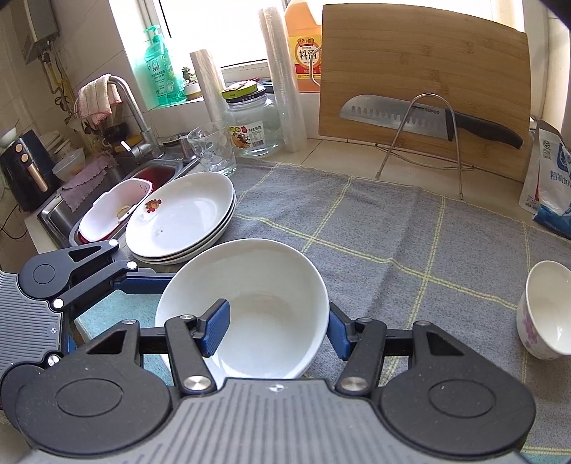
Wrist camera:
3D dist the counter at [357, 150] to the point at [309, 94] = 0.15m.
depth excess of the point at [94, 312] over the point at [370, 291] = 0.05m.
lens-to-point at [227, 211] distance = 0.34m.
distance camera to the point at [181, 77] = 0.67m.
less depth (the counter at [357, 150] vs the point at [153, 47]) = The counter at [357, 150].
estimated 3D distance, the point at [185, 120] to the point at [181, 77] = 0.15m.
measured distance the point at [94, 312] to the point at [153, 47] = 0.78m.
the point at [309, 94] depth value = 0.48m.
